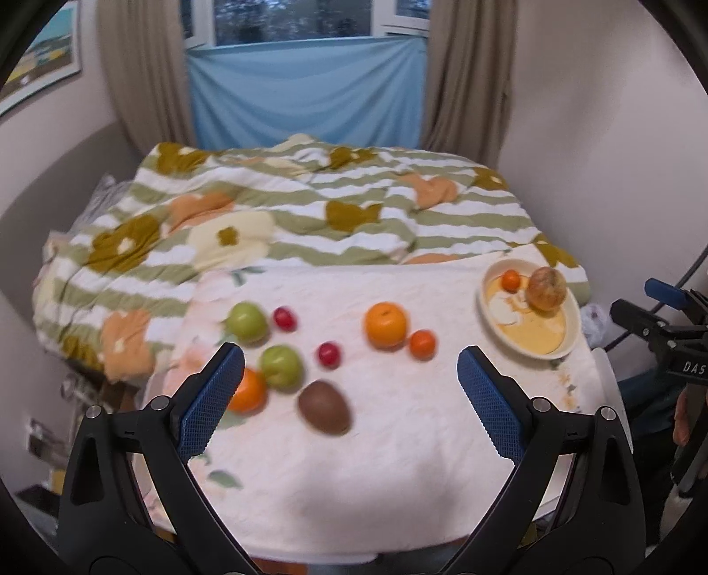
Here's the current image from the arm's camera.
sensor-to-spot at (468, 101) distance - 115.1 cm
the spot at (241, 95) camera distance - 118.2 cm
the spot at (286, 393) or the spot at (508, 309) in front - the spot at (286, 393)
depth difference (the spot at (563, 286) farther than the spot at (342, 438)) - 7.4 cm
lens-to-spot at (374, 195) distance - 91.5 cm
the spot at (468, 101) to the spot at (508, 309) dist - 128.9 cm
